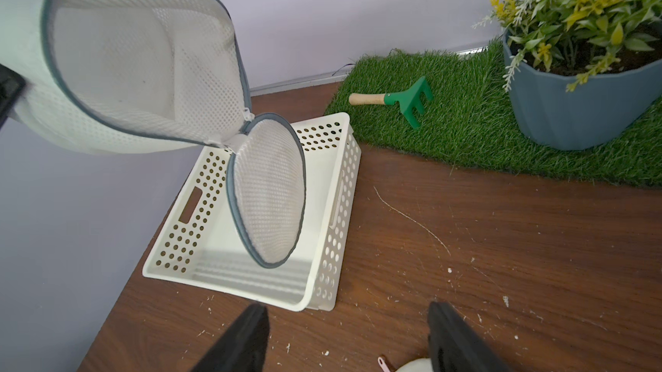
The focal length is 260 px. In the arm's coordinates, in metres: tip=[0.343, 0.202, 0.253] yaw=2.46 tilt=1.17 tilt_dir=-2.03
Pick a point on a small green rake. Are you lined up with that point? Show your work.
Small green rake: pixel (407, 97)
Going straight down, the gripper lands at: (444, 362)
Gap right in the picture: about 0.029 m (measured parallel to the ground, though from here the point appears left of the landing spot)
Gap up in the picture: about 0.316 m
Picture right, in the arm's axes = (cos(yaw), sin(yaw)) = (cos(2.46), sin(2.46)) = (-0.777, 0.630)
Picture up, in the arm's axes = (-sin(yaw), cos(yaw)) = (-0.630, -0.777)
Move = gap right * picture right + gap up * picture up = 0.029 * (-0.777, 0.630) + 0.316 * (-0.630, -0.777) = (-0.222, -0.227) m
Goal = tip + move = (0.343, 0.202) + (-0.222, -0.227) = (0.121, -0.025) m
Length of the move = sqrt((-0.222)^2 + (-0.227)^2) = 0.318 m
Lined up (within 0.02 m)? 0.318 >= 0.02, so no
